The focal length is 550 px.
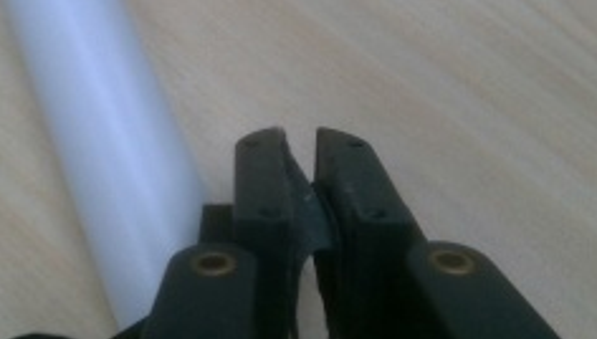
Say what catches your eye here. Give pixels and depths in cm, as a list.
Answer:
- toothbrush (79, 74): 11.6 cm

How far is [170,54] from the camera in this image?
13.5 cm

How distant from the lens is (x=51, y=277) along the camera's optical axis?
4.59 inches

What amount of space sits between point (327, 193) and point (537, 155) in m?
0.078

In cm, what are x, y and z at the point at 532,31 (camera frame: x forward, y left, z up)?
(15.5, -6.4, 3.8)

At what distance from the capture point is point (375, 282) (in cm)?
7.7

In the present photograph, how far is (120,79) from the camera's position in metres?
0.118

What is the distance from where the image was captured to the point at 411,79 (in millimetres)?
145

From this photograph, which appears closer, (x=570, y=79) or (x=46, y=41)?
(x=46, y=41)

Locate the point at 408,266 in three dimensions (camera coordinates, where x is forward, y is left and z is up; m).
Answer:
(0.072, -0.014, -0.012)

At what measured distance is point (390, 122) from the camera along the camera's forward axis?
14.0 centimetres

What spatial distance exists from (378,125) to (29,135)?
0.084 metres

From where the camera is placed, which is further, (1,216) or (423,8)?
(423,8)

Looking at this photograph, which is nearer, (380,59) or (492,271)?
(492,271)

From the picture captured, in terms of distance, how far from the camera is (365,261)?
77mm

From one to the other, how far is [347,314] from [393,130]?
7.0cm

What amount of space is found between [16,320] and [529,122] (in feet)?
0.430

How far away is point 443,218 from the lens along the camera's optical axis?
136 mm
